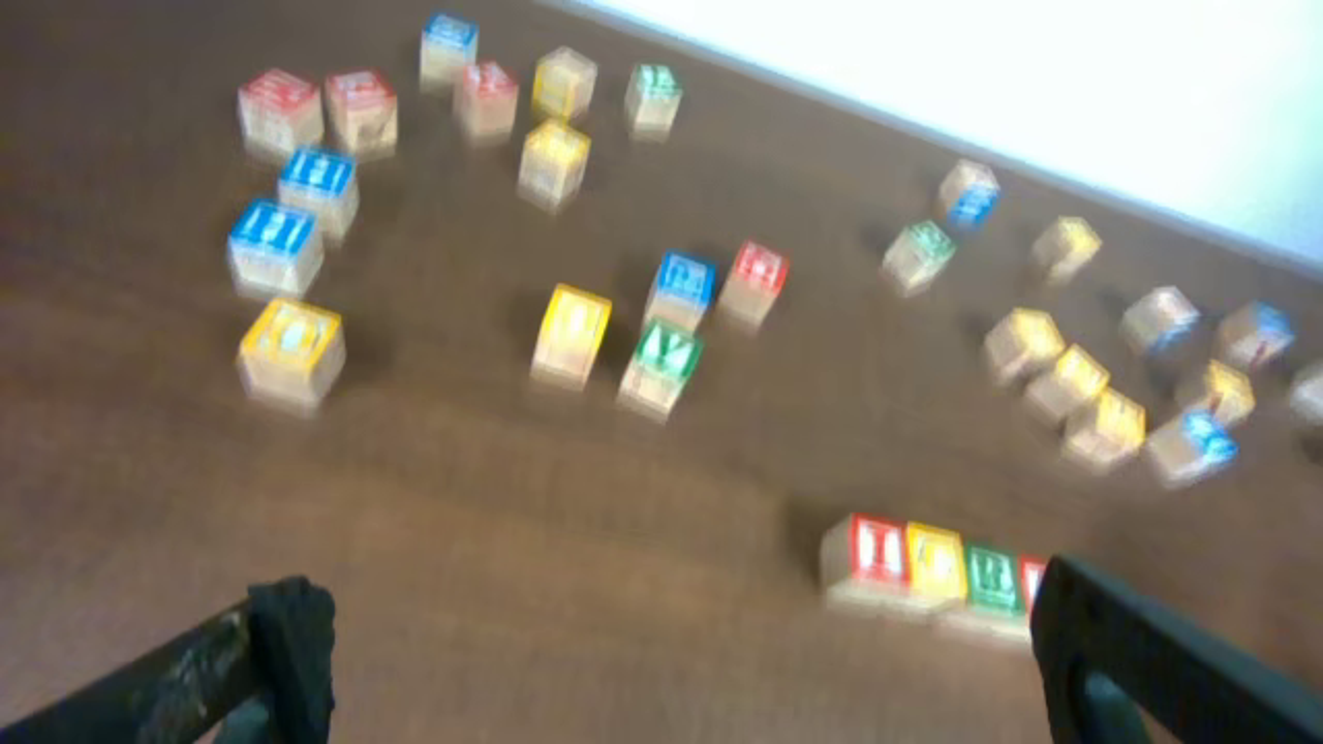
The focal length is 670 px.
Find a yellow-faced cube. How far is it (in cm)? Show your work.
Position in the image: (575, 317)
Edges: (555, 381), (585, 293)
Size in the image = √((585 − 555)² + (381 − 293)²) = 93 px
Real size ≈ 4.9 cm
Depth = focal length × real size / size in the image = 670 × 4.9 / 93 = 35.3 cm
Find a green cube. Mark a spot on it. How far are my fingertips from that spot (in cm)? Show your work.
Where the fingertips would meet: at (655, 610), depth ≈ 9.5 cm
Green cube: at (989, 565), depth ≈ 32.5 cm
Forward = object depth − fingertip depth = 32.5 − 9.5 = 23.0 cm
Right of the fingertips ≈ 16.0 cm
Down from the fingertips ≈ 6.0 cm
Total distance = √(forward² + right² + down²) = √(23.0² + 16.0² + 6.0²) = 28.7 cm
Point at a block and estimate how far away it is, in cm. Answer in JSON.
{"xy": [292, 350], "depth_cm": 28.2}
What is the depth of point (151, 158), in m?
0.36
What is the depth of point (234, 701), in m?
0.07
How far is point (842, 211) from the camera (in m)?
0.51
